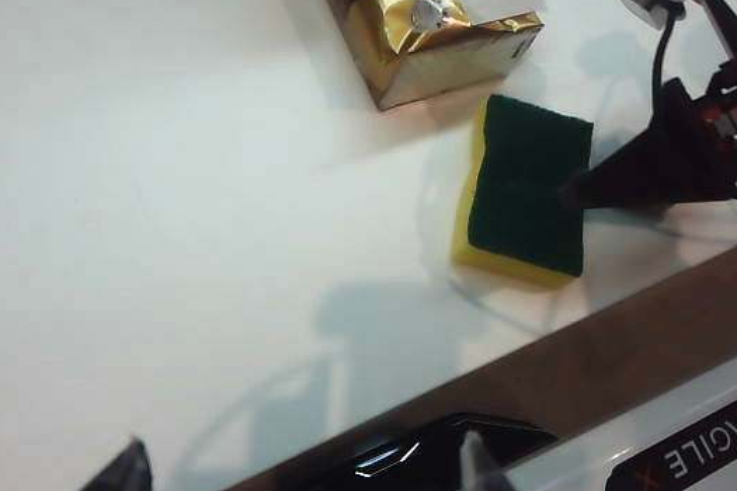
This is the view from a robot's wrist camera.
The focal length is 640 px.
How far left/right must the TCP travel to sit in line with the sponge near (524, 194)? Measure in metres. Use signs: + is left. -0.098
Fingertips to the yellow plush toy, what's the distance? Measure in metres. Can't see any yellow plush toy
